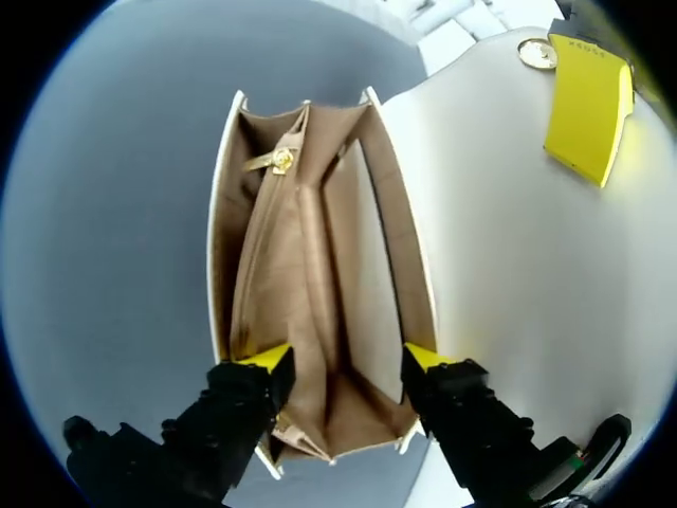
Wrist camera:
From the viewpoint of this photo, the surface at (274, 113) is 7.4 inches away.
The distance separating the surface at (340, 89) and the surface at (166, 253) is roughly 10.8 inches.
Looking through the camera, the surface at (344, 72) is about 9.3 inches away.
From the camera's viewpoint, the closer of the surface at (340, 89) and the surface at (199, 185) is the surface at (199, 185).
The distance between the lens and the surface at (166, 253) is 5.4 inches.
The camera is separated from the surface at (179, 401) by 5.1 inches.
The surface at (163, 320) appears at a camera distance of 5.2 inches.
